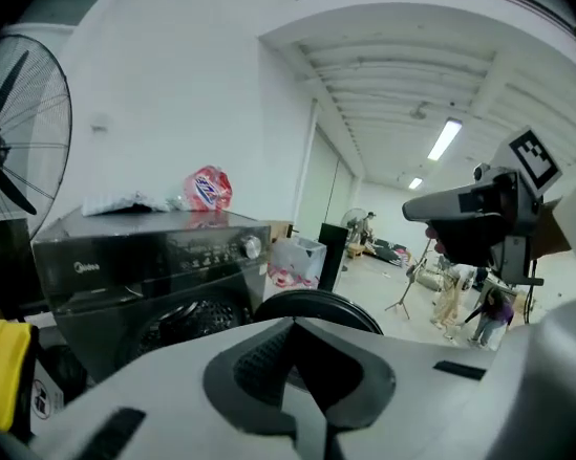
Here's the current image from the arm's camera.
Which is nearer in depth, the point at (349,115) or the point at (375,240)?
The point at (349,115)

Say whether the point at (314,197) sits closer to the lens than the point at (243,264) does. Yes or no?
No

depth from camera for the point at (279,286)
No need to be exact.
Roughly 1.1 meters

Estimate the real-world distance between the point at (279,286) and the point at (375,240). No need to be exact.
Roughly 5.0 meters

